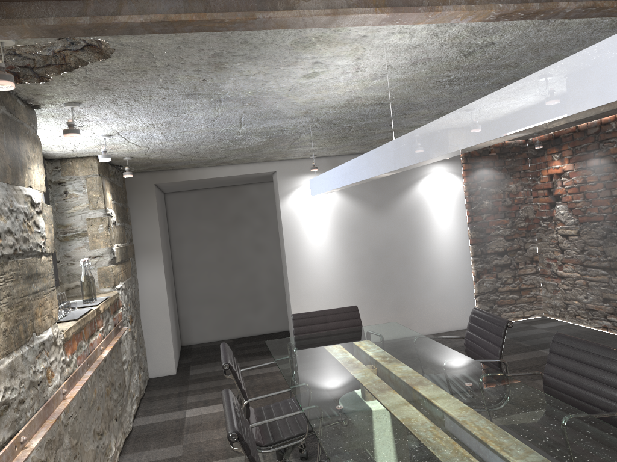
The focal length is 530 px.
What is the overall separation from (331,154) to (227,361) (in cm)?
356

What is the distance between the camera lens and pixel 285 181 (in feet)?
19.2

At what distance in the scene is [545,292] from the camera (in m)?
4.94

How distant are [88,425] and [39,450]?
0.86m

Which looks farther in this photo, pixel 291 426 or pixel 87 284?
pixel 87 284

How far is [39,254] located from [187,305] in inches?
185

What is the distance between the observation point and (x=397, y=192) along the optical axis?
609 cm

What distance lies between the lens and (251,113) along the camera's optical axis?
3235 millimetres

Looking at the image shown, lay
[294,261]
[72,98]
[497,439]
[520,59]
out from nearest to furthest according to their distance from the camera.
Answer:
[497,439] → [72,98] → [520,59] → [294,261]

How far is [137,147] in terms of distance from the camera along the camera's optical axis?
3977 millimetres

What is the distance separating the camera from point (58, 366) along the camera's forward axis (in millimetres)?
2460

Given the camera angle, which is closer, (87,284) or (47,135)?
(47,135)

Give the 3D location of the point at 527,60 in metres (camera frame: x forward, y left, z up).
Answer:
(2.66, -1.09, 0.85)

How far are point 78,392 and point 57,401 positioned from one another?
44 cm

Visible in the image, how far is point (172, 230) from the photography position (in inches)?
273

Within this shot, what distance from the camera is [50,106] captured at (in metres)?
2.57

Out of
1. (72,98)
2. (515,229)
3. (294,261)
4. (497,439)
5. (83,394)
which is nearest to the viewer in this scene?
(497,439)

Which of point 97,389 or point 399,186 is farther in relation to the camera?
point 399,186

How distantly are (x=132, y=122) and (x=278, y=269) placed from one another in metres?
4.29

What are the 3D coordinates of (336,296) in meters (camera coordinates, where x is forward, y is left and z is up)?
(5.96, -0.31, -0.73)

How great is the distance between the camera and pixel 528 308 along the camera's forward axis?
5230 mm

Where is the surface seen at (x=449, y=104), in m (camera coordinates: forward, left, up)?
(3.63, -0.96, 0.86)

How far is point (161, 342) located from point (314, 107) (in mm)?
3411
